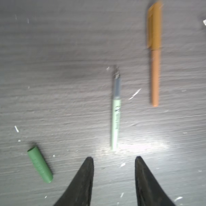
If we only count the gripper's forward direction, how far is the pale green pen at (116, 114) from the fingertips? (in inches) Answer in a sentence. Answer: The fingertips would come level with the pale green pen at (116, 114) after a forward move of 3.4 in.
Work out how far left or right the pale green pen at (116, 114) is from the claw. (in inches) Answer in a sentence. Answer: For the fingers to line up with the pale green pen at (116, 114), the hand should shift 0.3 in right.
